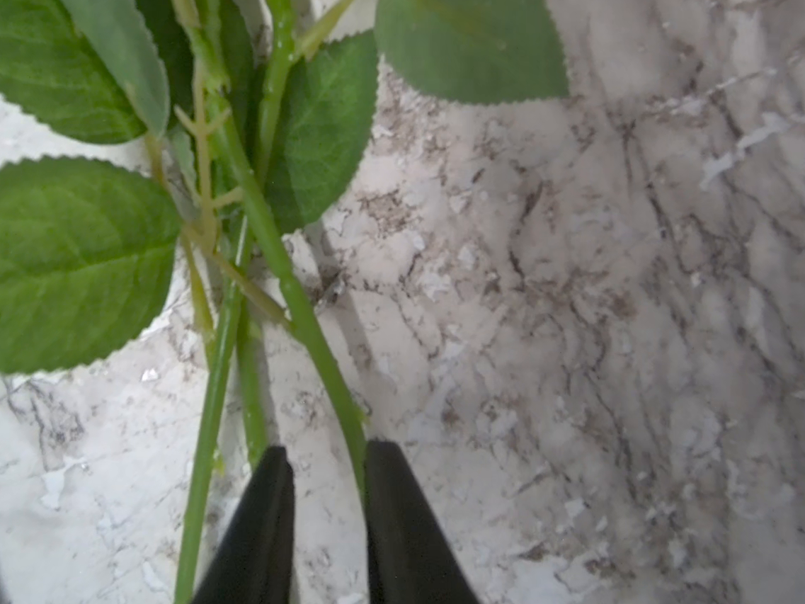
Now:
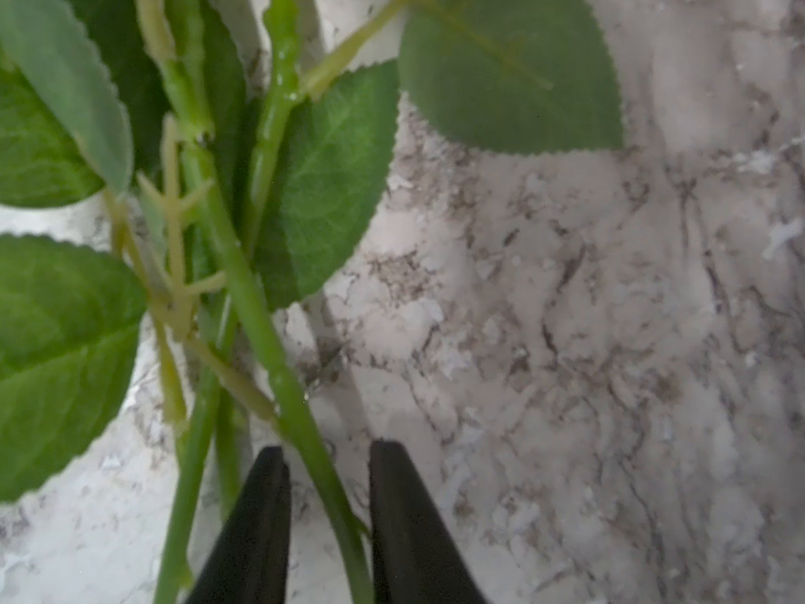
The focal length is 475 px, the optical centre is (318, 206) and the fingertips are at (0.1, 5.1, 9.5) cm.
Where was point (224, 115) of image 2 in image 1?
[236, 74]
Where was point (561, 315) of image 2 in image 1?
[525, 242]
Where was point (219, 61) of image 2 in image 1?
[231, 31]
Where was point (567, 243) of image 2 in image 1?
[526, 179]
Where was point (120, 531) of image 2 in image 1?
[159, 436]
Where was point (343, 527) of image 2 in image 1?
[347, 423]
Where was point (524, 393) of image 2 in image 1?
[498, 311]
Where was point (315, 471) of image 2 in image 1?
[323, 373]
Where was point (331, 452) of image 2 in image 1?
[336, 357]
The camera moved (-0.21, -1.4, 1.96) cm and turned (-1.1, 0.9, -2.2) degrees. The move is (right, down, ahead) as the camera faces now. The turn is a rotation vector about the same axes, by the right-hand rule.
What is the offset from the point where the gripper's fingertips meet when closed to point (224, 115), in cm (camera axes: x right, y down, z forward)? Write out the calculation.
In image 1: (236, 74)
Lens distortion: small
Corrected for the turn = (236, 74) rotated by (1.1, -0.9, 2.2) degrees = (233, 61)
Shift in y = 61 − 115 = -54 px
Pixels from centre = 61 − 206 = -145 px
Depth = (focal length × move down − pixels from centre × move ahead) / shift = (475 × (-1.4) − (-145) × 1.96) / (-54) = (-665 − (-284.2)) / (-54) = -380.8 / (-54) = 7.1 cm
Right of the camera = (x − centre x) × depth / focal length = (224 − 318) × 7.1 / 475 = -1.4 cm
Down from the camera = (y − centre y) × depth / focal length = (115 − 206) × 7.1 / 475 = -1.4 cm
From the fingertips = (right, down, depth) − fingertips = (-1.4, -1.4, 7.1) − (0.1, 5.1, 9.5) = (-1.5, -6.5, -2.4) cm
Between the fingers? no
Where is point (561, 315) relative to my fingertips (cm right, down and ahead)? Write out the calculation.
In image 1: (525, 242)
Lens distortion: small
Corrected for the turn = (525, 242) rotated by (1.1, -0.9, 2.2) degrees = (515, 240)
Shift in y = 240 − 315 = -75 px
Pixels from centre = 240 − 206 = 34 px
Depth = (focal length × move down − pixels from centre × move ahead) / shift = (475 × (-1.4) − 34 × 1.96) / (-75) = (-665 − 66.64) / (-75) = -731.64 / (-75) = 9.8 cm
Right of the camera = (x − centre x) × depth / focal length = (561 − 318) × 9.8 / 475 = 5.0 cm
Down from the camera = (y − centre y) × depth / focal length = (315 − 206) × 9.8 / 475 = 2.2 cm
From the fingertips = (right, down, depth) − fingertips = (5.0, 2.2, 9.8) − (0.1, 5.1, 9.5) = (4.9, -2.9, 0.3) cm
Between the fingers? no
